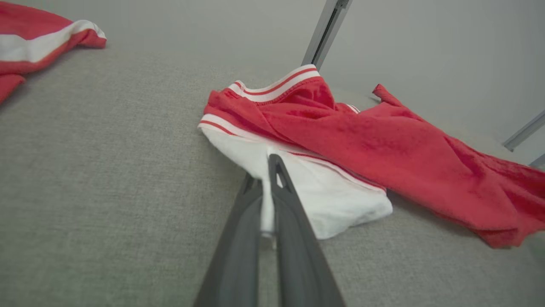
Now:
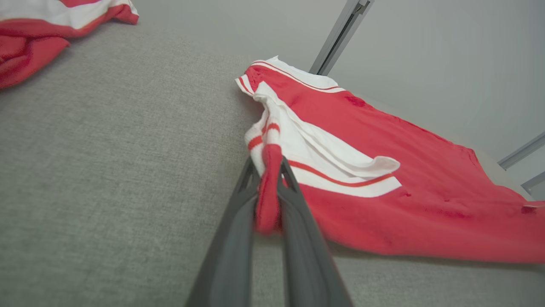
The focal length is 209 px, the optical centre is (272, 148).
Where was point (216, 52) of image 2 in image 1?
[190, 66]
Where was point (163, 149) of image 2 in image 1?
[120, 186]
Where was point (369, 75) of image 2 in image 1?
[361, 69]
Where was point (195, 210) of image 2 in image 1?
[155, 256]
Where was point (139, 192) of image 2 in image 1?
[90, 242]
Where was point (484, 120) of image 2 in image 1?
[486, 101]
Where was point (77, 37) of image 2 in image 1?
[35, 71]
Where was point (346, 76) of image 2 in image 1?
[337, 73]
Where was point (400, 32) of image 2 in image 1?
[387, 22]
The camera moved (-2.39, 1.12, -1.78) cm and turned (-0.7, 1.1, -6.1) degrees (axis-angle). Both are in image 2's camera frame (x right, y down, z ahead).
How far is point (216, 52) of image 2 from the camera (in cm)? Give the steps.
Match in image 1: (190, 66)
Lens distortion: small
Without the rotation = (190, 66) rotated by (0.7, -1.1, 6.1) degrees = (194, 54)
Shift in x = 194 - 216 = -22 px
Pixels from centre = 194 - 272 = -78 px
Depth = (focal length * move right - pixels from centre * move ahead) / shift = (209 * (-2.39) - (-78) * (-1.78)) / (-22) = (-499.51 - 138.84) / (-22) = -638.35 / (-22) = 29.0 cm
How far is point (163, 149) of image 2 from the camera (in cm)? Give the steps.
Match in image 1: (120, 186)
Lens distortion: small
Without the rotation = (120, 186) rotated by (0.7, -1.1, 6.1) degrees = (111, 167)
Shift in x = 111 - 163 = -52 px
Pixels from centre = 111 - 272 = -161 px
Depth = (focal length * move right - pixels from centre * move ahead) / shift = (209 * (-2.39) - (-161) * (-1.78)) / (-52) = (-499.51 - 286.58) / (-52) = -786.09 / (-52) = 15.1 cm
